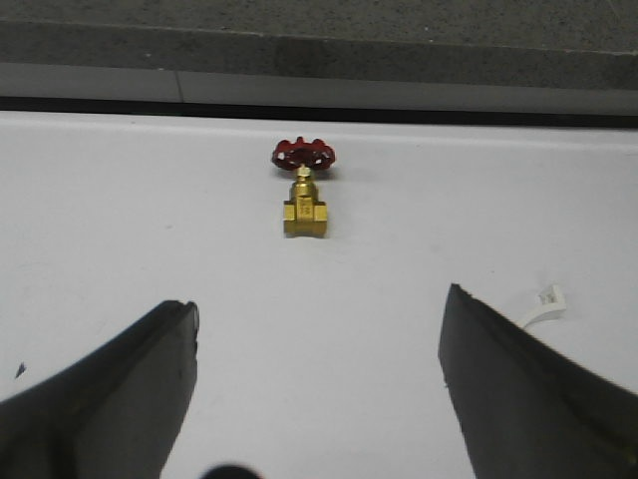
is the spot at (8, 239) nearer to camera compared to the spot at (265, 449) No
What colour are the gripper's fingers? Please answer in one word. Black
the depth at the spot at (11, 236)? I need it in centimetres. 37.1
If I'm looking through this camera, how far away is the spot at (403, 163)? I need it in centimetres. 43.8
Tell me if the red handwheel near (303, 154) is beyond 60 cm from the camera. No
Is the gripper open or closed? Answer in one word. Open
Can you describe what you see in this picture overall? A small brass valve with a red wheel-shaped handle lies on a plain white surface, with a curved white object off to the right. Two dark, blurry gripper fingers reach in from the lower corners, and a grey strip runs across the top of the view.
